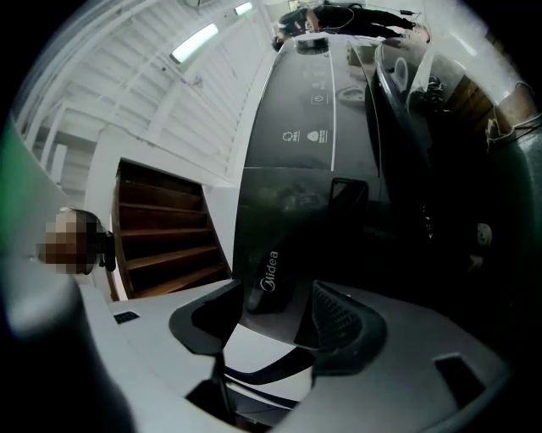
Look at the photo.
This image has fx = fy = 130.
I'm trying to figure out if point <179, 123> or the wooden staircase at <169, 237> is closer to the camera. Which?
Answer:
The wooden staircase at <169, 237>.
At what distance from the camera does point <203, 118> appear, in m? A rough figure will do.
Answer:
1.9 metres.
ok so point <172, 259> and point <229, 234>, which one is further away from the camera in this shot
Answer:
Point <229, 234>.
Is the distance from the camera to point <205, 161> smaller than the distance from the camera to point <185, 179>?
Answer:
No.
Point <209, 142>: less than 1 metre from camera?
Answer:
No.
